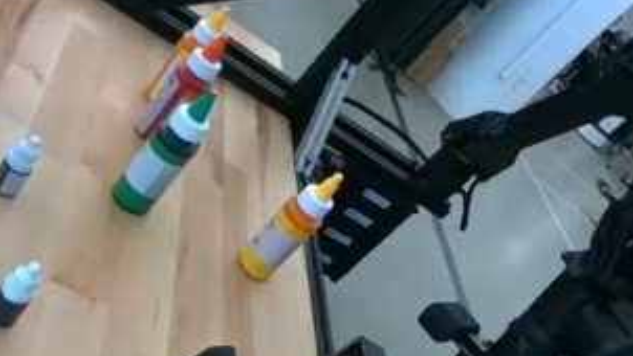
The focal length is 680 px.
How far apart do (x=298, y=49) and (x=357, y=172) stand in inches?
10.53

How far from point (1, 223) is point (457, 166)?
0.568 m

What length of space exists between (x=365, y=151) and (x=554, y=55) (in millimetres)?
3111

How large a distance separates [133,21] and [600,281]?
1.740 feet

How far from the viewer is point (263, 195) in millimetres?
646

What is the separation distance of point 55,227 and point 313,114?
374mm

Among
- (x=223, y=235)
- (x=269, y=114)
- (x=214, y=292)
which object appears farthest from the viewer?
(x=269, y=114)

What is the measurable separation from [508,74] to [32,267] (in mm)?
3633

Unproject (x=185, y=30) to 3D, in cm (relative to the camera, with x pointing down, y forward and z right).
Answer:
(-15.7, 76.1, -14.1)

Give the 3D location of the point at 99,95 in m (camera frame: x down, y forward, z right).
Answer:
(-0.069, 0.599, -0.185)

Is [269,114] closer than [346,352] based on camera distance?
No

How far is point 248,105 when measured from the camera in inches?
29.89

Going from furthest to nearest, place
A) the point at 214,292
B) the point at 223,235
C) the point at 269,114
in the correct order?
the point at 269,114 > the point at 223,235 > the point at 214,292

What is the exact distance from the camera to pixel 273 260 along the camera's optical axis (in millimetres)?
543

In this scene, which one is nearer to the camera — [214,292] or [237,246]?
[214,292]

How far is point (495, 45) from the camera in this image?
147.25 inches

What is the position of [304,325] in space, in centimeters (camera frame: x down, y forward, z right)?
(12.1, 54.4, -0.9)

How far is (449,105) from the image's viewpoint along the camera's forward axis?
3877mm

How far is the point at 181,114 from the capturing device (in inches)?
19.44

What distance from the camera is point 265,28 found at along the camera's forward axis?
3.510 ft

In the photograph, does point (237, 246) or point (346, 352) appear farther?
point (237, 246)

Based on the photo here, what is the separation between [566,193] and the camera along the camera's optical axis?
401.8 centimetres

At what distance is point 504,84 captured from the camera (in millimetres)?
3766
